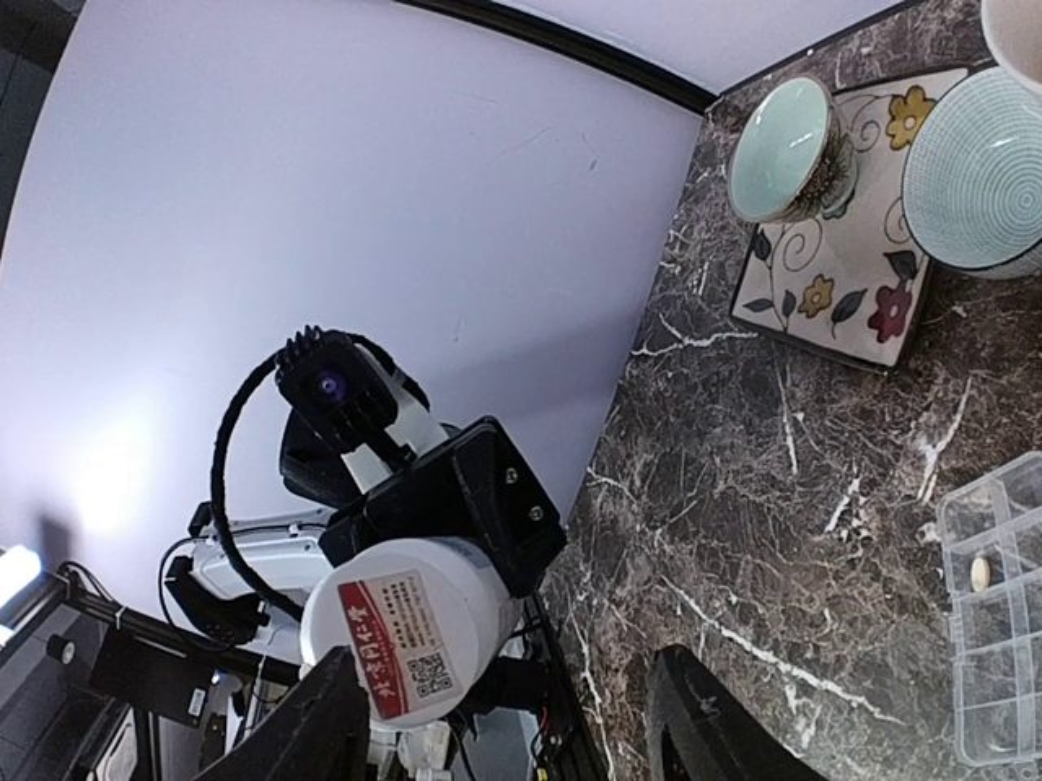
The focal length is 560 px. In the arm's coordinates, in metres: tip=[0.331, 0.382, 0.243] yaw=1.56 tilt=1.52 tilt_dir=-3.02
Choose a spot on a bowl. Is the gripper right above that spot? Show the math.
Bowl: pixel (805, 137)
Where the gripper would land: (1026, 682)
Error right in the image ~ 0.135 m, after correcting for the viewing angle (in raw pixels, the point is left of the landing spot)
Error up in the image ~ 0.345 m
Image right, in the arm's axes = (cos(yaw), sin(yaw)) = (cos(1.56), sin(1.56)) = (0.011, 1.000)
Image up, in the arm's axes = (-sin(yaw), cos(yaw)) = (-1.000, 0.011)
Move = error right * image right + error up * image up = 0.135 * (0.011, 1.000) + 0.345 * (-1.000, 0.011) = (-0.344, 0.139) m
New position = tip + move = (0.331, 0.382) + (-0.344, 0.139) = (-0.013, 0.521) m
Length of the move = sqrt((-0.344)**2 + 0.139**2) = 0.371 m
Lined up (within 0.02 m)? 0.371 >= 0.02, so no
